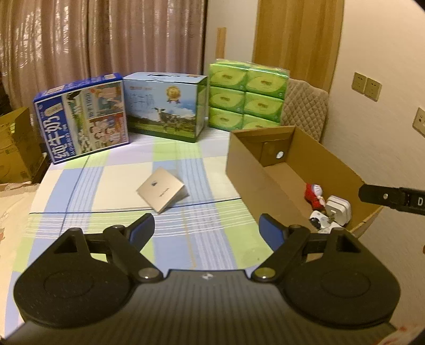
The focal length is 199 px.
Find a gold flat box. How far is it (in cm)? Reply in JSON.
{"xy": [162, 190], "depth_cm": 43.2}
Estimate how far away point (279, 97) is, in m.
0.570
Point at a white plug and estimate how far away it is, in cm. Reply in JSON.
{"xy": [337, 210], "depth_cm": 35.6}
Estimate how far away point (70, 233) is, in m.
0.075
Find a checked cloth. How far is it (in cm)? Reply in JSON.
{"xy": [106, 186], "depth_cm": 45.8}
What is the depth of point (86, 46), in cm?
103.8
